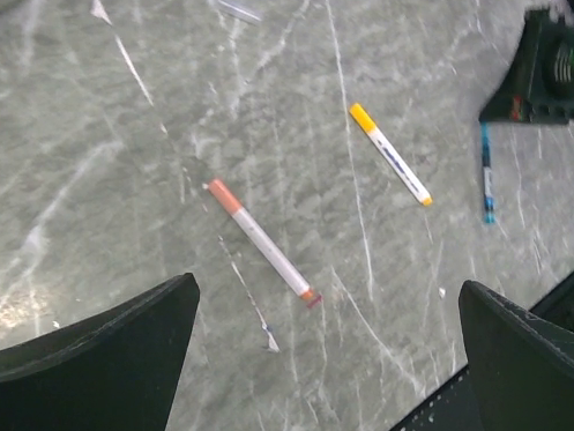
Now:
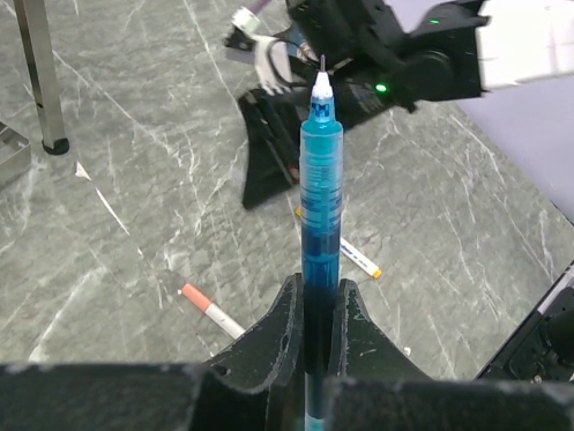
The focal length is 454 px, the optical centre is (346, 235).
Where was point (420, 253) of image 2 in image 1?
[476, 185]
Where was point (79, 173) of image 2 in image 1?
[96, 12]
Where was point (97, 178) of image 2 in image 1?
[119, 23]
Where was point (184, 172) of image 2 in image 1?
[225, 35]
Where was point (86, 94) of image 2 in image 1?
out of view
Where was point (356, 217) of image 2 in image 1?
[415, 129]
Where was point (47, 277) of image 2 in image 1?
[52, 143]
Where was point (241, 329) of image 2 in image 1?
[269, 242]
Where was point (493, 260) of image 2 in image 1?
[550, 206]
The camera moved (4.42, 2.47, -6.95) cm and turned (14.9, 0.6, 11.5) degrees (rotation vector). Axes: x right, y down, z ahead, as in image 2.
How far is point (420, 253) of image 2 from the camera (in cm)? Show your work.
In image 1: (476, 185)
Lens distortion: small
Without the rotation = (476, 185) rotated by (-14.9, -0.6, -11.5) degrees = (470, 278)
Shift in x = 470 - 420 = 50 px
Pixels from centre = 470 - 346 = 124 px
Depth = (focal length * move right - pixels from centre * move ahead) / shift = (454 * 4.42 - 124 * (-6.95)) / 50 = (2006.68 - (-861.8)) / 50 = 2868.48 / 50 = 57.4 cm
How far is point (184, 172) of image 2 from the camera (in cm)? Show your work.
In image 1: (225, 35)
Lens distortion: small
Without the rotation = (225, 35) rotated by (-14.9, -0.6, -11.5) degrees = (205, 189)
Shift in x = 205 - 184 = 21 px
Pixels from centre = 205 - 346 = -141 px
Depth = (focal length * move right - pixels from centre * move ahead) / shift = (454 * 4.42 - (-141) * (-6.95)) / 21 = (2006.68 - 979.95) / 21 = 1026.73 / 21 = 48.9 cm
